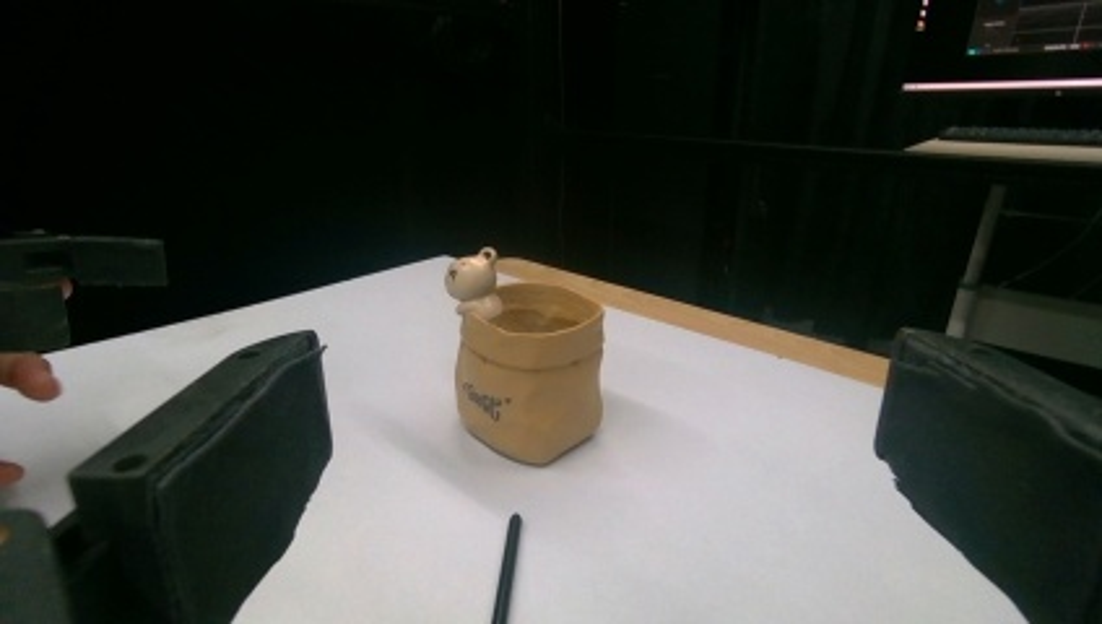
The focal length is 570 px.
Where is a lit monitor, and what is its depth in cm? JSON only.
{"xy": [1035, 32], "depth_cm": 126.8}
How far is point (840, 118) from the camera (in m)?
1.77
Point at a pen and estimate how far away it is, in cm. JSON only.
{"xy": [505, 570], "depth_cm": 22.9}
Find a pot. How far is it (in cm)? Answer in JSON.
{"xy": [528, 380], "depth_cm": 27.8}
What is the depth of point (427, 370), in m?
0.40
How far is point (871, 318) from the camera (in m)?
1.92
